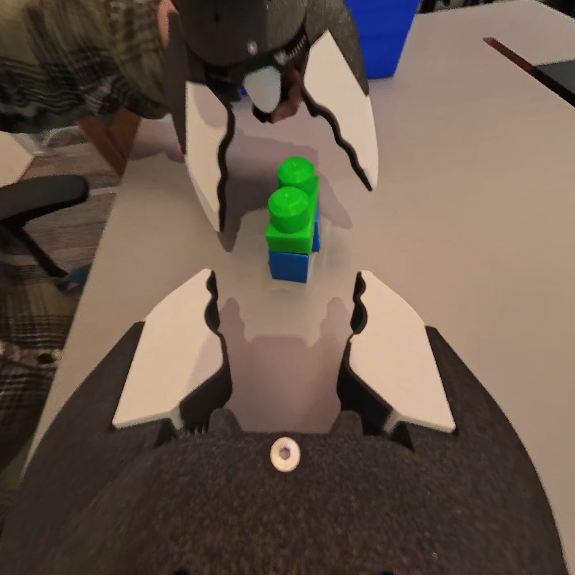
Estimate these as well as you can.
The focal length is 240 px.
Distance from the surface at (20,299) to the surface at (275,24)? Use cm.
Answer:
35
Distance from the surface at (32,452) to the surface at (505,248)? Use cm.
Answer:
40
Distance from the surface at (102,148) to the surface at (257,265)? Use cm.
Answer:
73
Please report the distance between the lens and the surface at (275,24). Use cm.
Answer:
14
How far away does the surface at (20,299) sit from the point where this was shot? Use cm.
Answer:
26
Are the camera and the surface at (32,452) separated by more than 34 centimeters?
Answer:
no
